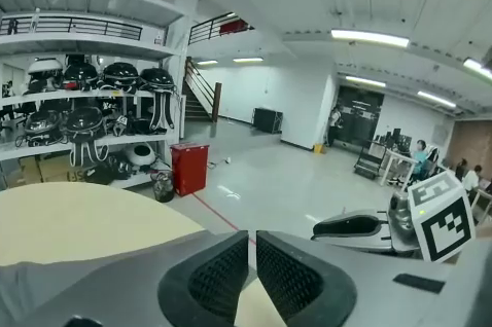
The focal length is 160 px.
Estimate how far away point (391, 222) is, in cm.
15.3
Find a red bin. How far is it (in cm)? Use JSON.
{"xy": [188, 158], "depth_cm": 144.2}
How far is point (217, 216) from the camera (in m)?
1.39
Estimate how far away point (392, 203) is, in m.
0.17
